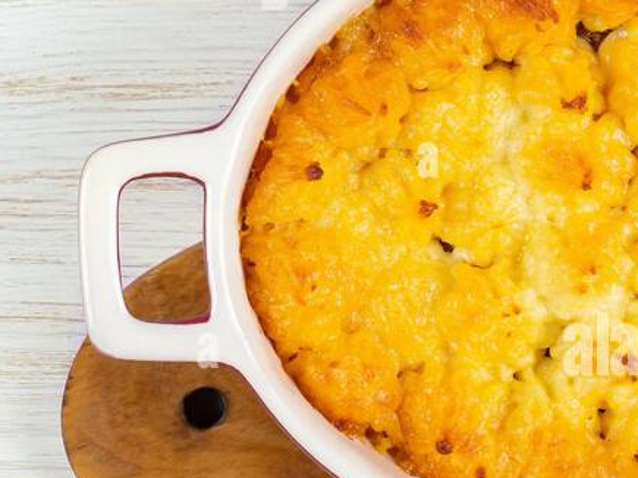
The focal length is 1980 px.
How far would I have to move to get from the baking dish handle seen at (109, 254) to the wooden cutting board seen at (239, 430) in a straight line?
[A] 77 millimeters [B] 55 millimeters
A

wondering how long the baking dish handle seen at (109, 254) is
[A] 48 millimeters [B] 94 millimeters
A

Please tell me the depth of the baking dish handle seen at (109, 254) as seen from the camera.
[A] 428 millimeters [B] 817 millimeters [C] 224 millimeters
A

